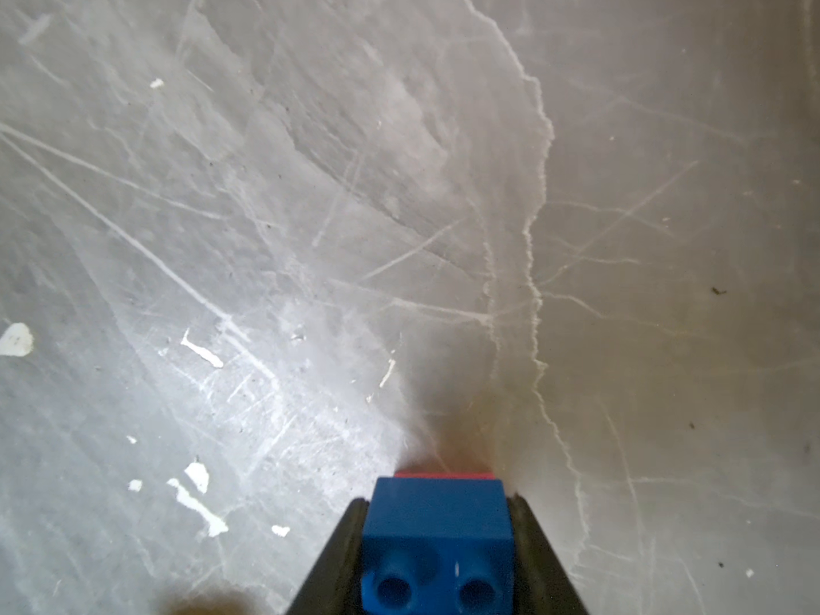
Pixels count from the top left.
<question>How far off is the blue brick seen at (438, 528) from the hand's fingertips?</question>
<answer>Roughly 0.023 m.</answer>
